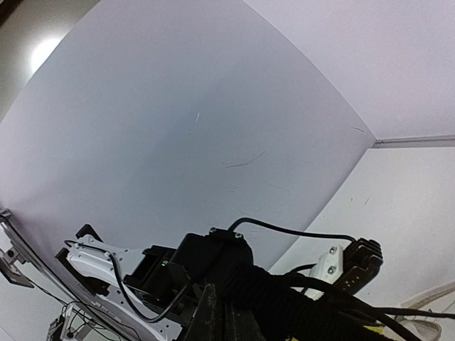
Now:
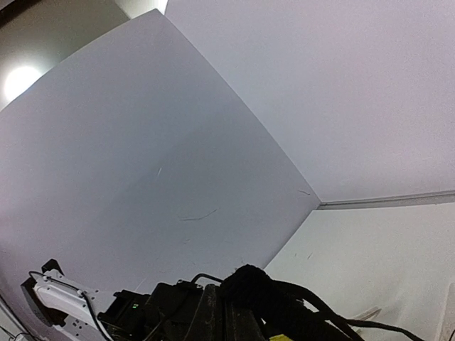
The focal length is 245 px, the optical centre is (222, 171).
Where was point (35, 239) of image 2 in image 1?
[74, 206]
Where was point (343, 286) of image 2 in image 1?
[406, 238]
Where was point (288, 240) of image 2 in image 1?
[343, 183]
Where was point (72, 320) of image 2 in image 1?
[112, 287]
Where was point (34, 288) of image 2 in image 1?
[67, 258]
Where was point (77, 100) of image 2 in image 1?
[98, 58]
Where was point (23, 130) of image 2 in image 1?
[48, 100]
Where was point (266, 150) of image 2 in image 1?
[312, 84]
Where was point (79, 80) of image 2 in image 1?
[98, 38]
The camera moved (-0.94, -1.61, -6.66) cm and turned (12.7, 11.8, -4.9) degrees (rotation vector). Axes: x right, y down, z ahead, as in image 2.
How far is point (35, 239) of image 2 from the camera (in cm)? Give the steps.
Match in image 1: (74, 206)
Lens distortion: too large to triangulate
Depth ≈ 55.7 cm
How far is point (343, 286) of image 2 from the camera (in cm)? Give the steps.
Match in image 1: (406, 238)
Lens distortion: too large to triangulate
Depth ≈ 44.3 cm
